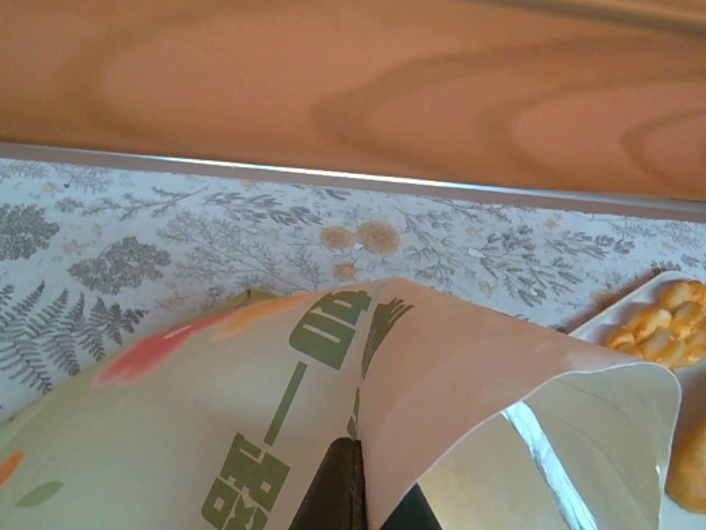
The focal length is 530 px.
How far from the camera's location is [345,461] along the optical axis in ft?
0.260

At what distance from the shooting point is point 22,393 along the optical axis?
1.116 feet

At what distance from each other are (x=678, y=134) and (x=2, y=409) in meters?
0.665

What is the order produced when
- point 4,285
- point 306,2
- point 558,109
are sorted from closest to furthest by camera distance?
1. point 4,285
2. point 306,2
3. point 558,109

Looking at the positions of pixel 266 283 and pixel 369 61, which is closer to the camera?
pixel 266 283

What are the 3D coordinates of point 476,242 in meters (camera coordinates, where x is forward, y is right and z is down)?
(0.510, 0.119, -0.022)

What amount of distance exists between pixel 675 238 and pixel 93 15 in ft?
1.982

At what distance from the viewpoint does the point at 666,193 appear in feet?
2.074

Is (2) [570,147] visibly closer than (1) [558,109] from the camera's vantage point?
No

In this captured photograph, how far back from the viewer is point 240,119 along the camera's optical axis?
0.507 meters

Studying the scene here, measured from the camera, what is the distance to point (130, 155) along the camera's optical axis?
20.01 inches

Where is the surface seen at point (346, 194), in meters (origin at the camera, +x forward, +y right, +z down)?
(0.519, -0.006, -0.068)

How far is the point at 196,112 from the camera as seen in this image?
0.498 meters

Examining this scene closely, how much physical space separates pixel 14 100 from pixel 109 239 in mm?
169

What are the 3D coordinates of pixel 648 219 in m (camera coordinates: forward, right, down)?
(0.585, 0.330, -0.051)

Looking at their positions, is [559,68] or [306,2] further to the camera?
[559,68]

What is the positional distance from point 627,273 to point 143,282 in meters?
0.451

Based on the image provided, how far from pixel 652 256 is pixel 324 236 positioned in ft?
1.129

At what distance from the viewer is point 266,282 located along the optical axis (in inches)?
17.09

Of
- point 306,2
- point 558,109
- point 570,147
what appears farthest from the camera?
point 570,147

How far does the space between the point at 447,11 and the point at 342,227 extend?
205mm

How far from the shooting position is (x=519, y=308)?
0.465 meters

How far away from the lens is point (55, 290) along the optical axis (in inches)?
15.49
